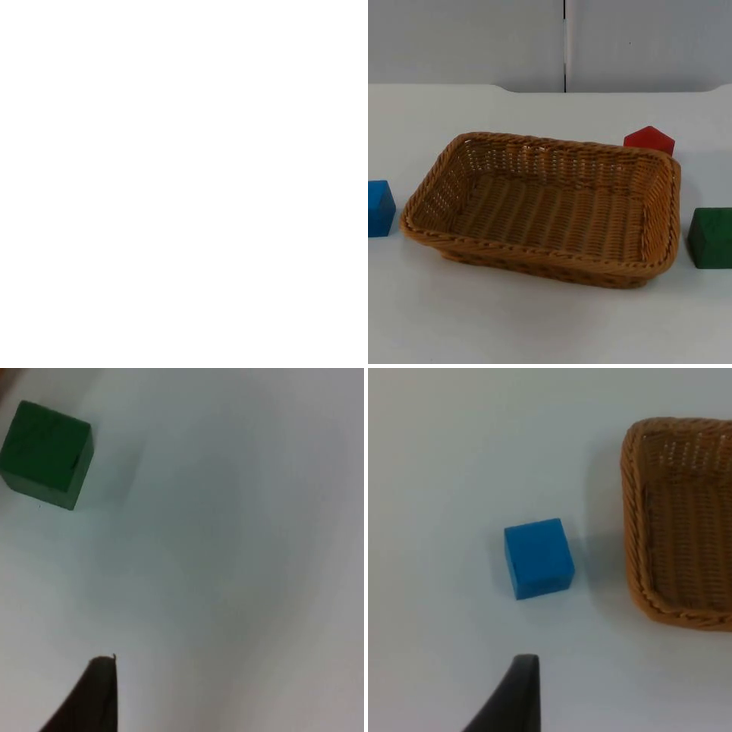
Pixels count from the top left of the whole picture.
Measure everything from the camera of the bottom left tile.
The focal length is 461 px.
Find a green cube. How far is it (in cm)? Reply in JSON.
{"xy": [44, 453], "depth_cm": 29.9}
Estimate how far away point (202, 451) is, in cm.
35.6
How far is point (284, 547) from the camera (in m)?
0.347
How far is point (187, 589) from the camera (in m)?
0.339
